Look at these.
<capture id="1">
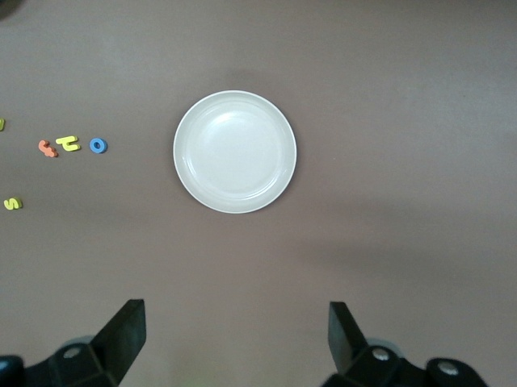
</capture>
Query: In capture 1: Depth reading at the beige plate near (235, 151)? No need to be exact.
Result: About 52 centimeters.
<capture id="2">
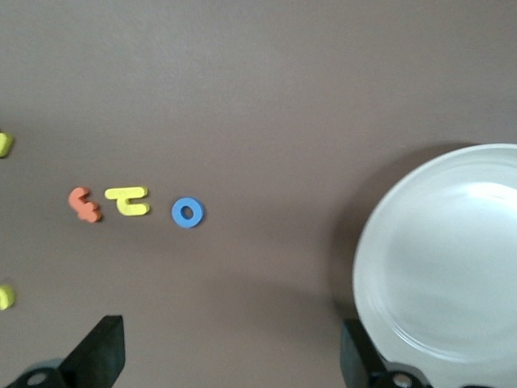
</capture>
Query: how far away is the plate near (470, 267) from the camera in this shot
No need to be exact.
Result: About 30 centimeters.
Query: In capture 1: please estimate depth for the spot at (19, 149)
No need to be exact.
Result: About 54 centimeters.
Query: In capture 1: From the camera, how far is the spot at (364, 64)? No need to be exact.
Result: About 49 centimeters.
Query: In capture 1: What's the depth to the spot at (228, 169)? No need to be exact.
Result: About 53 centimeters.
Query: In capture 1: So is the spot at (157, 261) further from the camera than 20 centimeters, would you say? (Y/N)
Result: Y.
